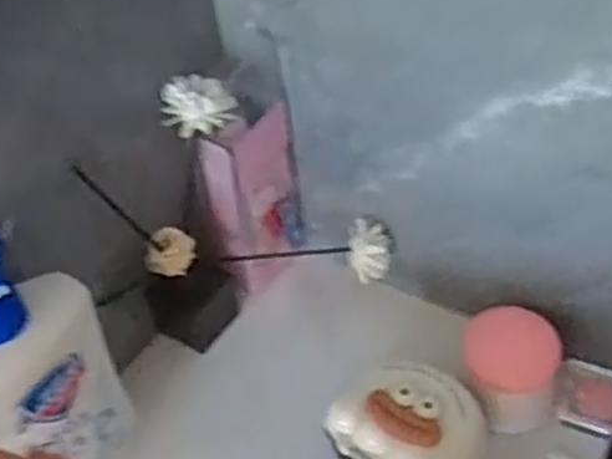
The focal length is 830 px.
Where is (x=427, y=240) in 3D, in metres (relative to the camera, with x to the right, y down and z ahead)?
(0.082, 0.007, 0.552)

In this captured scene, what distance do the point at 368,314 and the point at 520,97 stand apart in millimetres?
208

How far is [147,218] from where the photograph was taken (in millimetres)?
537

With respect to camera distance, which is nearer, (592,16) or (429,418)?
(592,16)

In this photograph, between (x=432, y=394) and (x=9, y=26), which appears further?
(x=432, y=394)

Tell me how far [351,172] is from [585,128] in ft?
0.583

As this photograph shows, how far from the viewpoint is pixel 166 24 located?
0.500 meters

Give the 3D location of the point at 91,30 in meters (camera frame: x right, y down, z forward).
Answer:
(-0.117, -0.110, 0.463)

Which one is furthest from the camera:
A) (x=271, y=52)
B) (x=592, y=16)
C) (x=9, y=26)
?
(x=271, y=52)

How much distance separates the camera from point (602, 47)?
0.388 metres

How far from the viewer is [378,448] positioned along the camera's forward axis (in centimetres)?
45.3

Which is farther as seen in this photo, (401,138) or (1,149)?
(401,138)

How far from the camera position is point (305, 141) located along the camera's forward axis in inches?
22.06

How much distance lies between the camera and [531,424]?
49.5cm

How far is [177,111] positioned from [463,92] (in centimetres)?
16.9

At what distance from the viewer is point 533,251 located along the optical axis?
1.650ft

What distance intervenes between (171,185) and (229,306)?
106 millimetres

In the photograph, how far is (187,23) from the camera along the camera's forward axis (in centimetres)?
51.2

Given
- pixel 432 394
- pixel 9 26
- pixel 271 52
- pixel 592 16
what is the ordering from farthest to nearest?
pixel 271 52 > pixel 432 394 > pixel 9 26 > pixel 592 16

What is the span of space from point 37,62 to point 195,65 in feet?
0.371

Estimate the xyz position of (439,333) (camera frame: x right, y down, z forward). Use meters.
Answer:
(0.090, 0.070, 0.550)

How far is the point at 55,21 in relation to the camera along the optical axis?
44.3 cm

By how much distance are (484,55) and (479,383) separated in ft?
0.664
